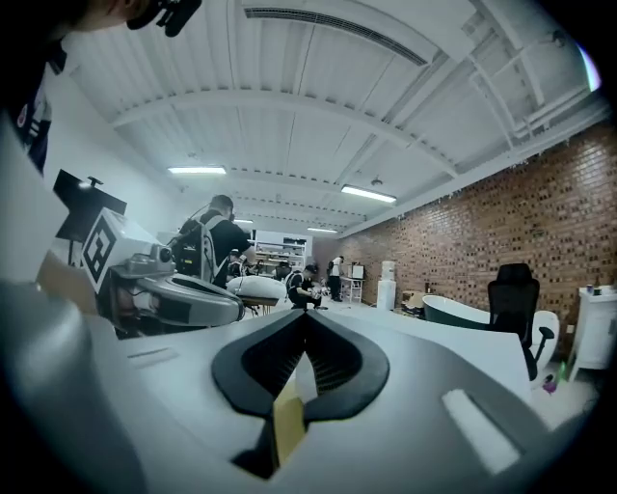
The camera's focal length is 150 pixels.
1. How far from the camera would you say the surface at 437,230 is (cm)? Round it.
224
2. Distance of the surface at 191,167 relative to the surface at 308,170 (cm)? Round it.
217
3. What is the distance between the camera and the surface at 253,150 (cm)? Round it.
221
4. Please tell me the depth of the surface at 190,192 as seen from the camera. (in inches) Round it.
135
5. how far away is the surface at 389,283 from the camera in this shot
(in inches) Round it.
118
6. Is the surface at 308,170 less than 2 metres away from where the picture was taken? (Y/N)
N.
